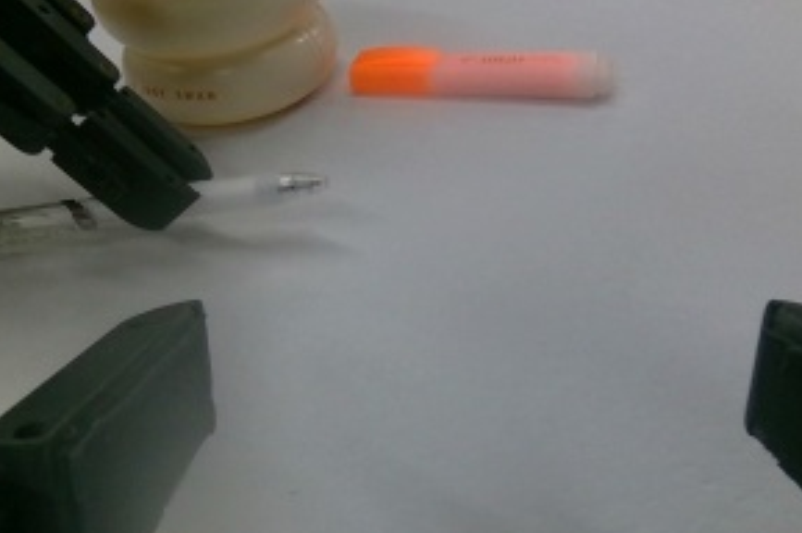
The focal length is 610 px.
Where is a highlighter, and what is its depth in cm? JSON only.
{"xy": [392, 70], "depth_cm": 27.9}
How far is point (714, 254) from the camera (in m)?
0.191
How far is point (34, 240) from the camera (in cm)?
22.0
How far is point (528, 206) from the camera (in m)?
0.216
